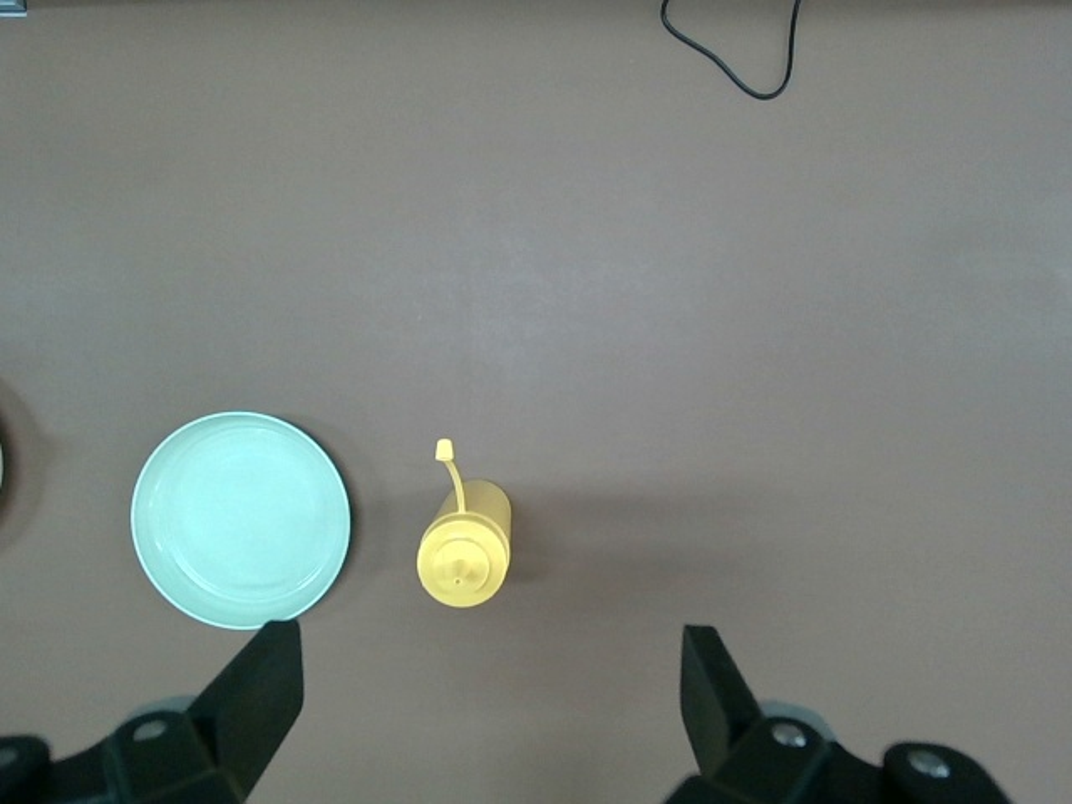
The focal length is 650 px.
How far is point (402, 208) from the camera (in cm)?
59.2
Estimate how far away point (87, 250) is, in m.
0.594
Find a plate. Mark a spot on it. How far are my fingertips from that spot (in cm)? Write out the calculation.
Where the fingertips would meet: pixel (497, 641), depth ≈ 16.4 cm
Plate: pixel (240, 510), depth ≈ 59.5 cm
Forward = object depth − fingertip depth = 59.5 − 16.4 = 43.1 cm
Right of the fingertips ≈ -26.6 cm
Down from the fingertips ≈ 3.7 cm
Total distance = √(forward² + right² + down²) = √(43.1² + (-26.6)² + 3.7²) = 50.8 cm
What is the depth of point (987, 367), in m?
0.596
